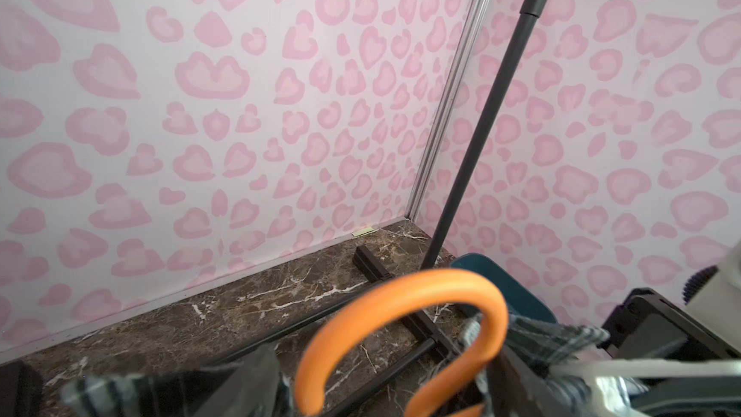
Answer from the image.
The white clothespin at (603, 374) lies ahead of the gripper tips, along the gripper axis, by 25mm.
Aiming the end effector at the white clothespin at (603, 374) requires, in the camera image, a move down.
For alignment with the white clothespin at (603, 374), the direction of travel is right.
